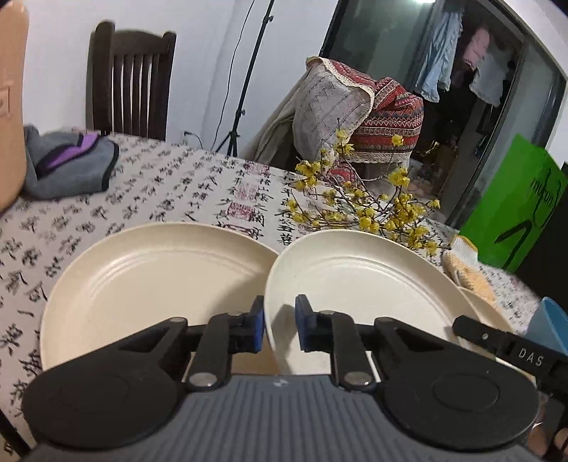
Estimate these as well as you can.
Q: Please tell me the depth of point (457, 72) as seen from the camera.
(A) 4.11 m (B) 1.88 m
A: B
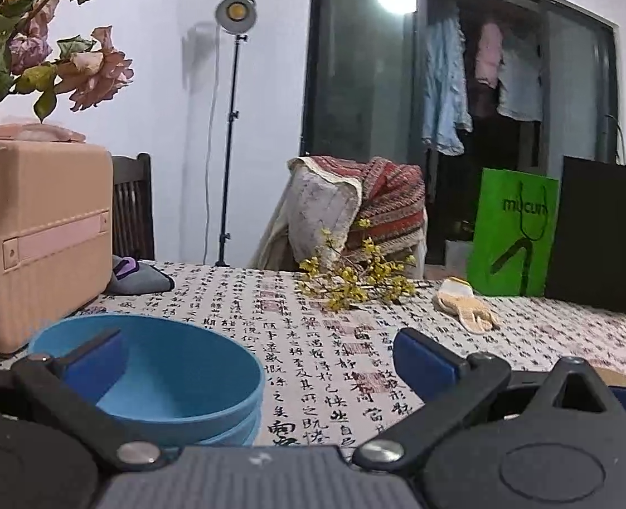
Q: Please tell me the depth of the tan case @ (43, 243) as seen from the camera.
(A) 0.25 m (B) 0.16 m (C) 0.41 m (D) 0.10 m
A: C
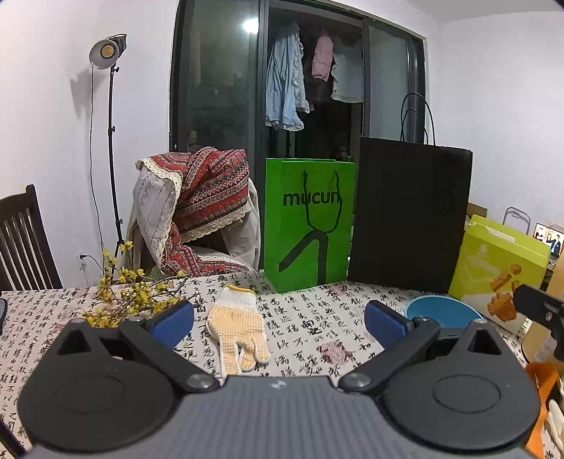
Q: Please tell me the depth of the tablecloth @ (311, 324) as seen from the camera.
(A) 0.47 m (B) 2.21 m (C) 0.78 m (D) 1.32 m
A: A
